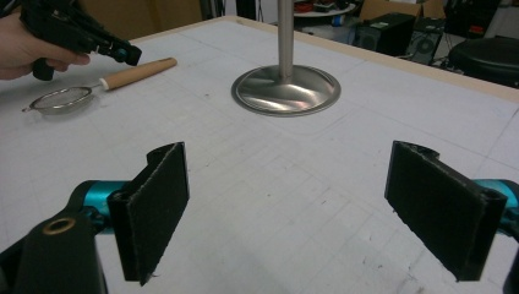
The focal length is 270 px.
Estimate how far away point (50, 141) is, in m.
0.297
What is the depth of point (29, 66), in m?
0.360
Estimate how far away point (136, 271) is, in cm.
6.7
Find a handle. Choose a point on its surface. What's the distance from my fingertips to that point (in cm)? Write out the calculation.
Where the fingertips would meet: at (279, 167), depth: about 11.2 cm
Handle: at (132, 75), depth: about 39.6 cm
Ahead = object depth - fingertip depth = 39.6 - 11.2 = 28.4 cm
Right of the fingertips: about -19.7 cm
Down from the fingertips: about -11.7 cm
Straight-line distance = sqrt(ahead^2 + right^2 + down^2) = sqrt(28.4^2 + (-19.7)^2 + (-11.7)^2) = 36.5 cm
